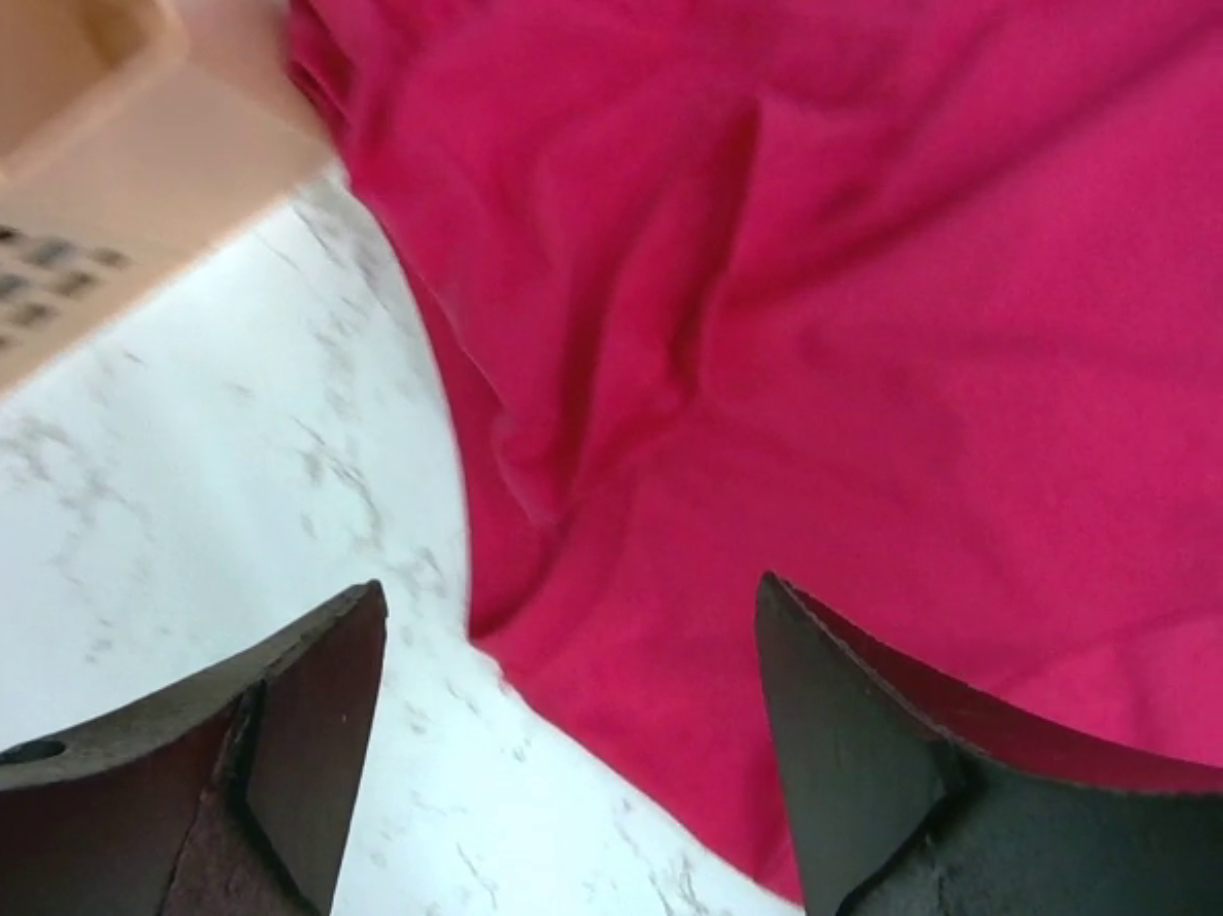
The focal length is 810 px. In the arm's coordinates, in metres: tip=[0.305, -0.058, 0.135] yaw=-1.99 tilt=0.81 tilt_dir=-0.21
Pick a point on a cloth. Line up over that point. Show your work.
Cloth: at (832, 297)
Spot straight below the gripper: (649, 523)
Offset right in the picture: about 0.056 m
Offset up in the picture: about 0.070 m
Picture right, in the arm's axes = (cos(yaw), sin(yaw)) = (cos(-1.99), sin(-1.99)) = (-0.407, -0.913)
Picture up, in the arm's axes = (-sin(yaw), cos(yaw)) = (0.913, -0.407)
Move = offset right * picture right + offset up * picture up = 0.056 * (-0.407, -0.913) + 0.070 * (0.913, -0.407) = (0.041, -0.080) m
New position = tip + move = (0.305, -0.058) + (0.041, -0.080) = (0.346, -0.138) m
Distance to move = sqrt(0.041^2 + (-0.080)^2) = 0.090 m
Lined up already (within 0.02 m)? 0.090 >= 0.02, so no
